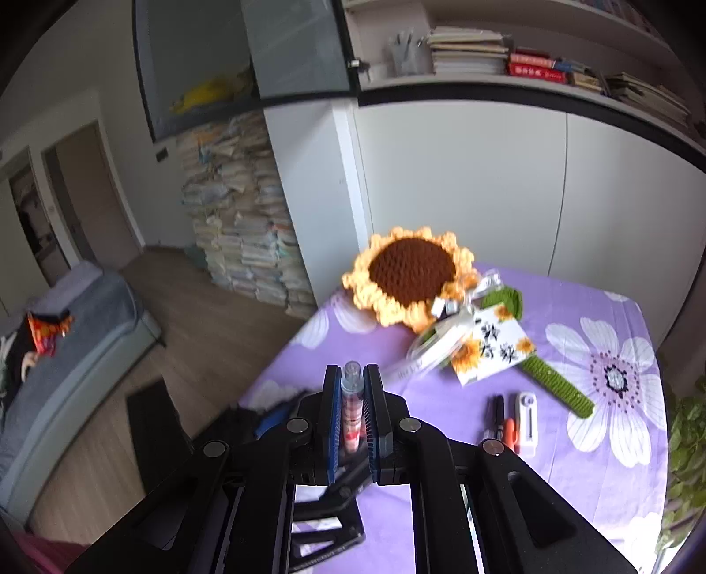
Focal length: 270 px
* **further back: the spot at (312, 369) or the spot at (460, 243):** the spot at (460, 243)
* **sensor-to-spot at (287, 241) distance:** 1051 mm
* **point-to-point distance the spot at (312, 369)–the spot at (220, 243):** 1229 mm
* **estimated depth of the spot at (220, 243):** 1315 mm
